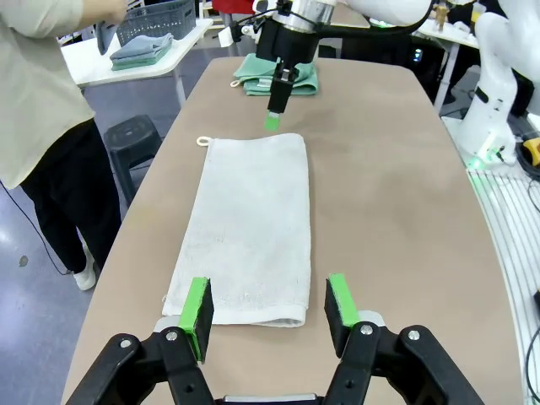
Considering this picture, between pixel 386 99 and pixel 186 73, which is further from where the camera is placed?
pixel 186 73

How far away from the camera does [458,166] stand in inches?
20.14

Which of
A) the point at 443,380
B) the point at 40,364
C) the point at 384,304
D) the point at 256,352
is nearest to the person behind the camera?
the point at 443,380

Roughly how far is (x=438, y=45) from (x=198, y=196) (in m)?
2.61

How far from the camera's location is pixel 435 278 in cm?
37.1

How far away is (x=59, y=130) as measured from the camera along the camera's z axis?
1.860 ft

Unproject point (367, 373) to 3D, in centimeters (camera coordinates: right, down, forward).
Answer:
(2.9, 4.9, 7.8)

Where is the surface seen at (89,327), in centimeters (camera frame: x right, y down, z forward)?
(-24.1, 16.0, 34.0)

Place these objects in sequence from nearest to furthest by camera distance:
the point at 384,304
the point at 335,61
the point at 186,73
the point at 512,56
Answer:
1. the point at 384,304
2. the point at 512,56
3. the point at 335,61
4. the point at 186,73

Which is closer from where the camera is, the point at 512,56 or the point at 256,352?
the point at 256,352

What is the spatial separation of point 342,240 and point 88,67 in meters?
1.11

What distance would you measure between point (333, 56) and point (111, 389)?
234.9cm

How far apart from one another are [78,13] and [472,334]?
2.812ft

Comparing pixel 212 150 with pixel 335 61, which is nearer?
pixel 212 150

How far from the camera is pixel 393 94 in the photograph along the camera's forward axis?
0.68 metres

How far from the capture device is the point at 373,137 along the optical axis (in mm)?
569

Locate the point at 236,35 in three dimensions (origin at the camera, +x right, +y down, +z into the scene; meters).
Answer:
(-0.050, -0.269, 0.425)

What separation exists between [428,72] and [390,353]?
2.89 metres

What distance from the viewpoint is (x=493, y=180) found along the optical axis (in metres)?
0.68

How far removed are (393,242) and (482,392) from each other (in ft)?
0.82

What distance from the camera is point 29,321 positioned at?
117.8 centimetres

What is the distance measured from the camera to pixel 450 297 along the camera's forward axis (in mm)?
351

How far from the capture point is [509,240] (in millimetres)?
557
